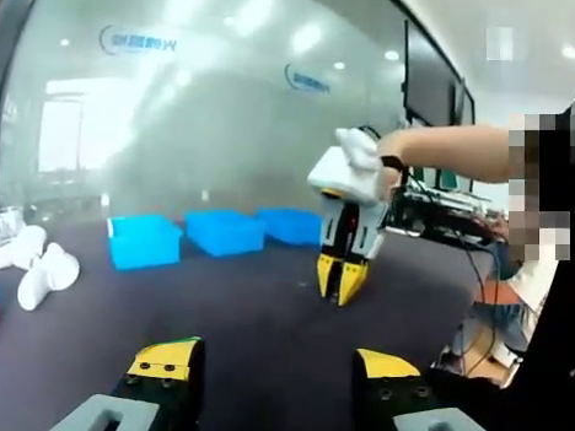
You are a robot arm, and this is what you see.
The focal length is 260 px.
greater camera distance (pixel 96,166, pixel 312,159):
pixel 312,159
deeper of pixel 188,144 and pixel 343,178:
pixel 188,144
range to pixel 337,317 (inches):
10.8
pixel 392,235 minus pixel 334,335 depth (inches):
19.9
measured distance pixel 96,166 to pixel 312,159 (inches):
30.5
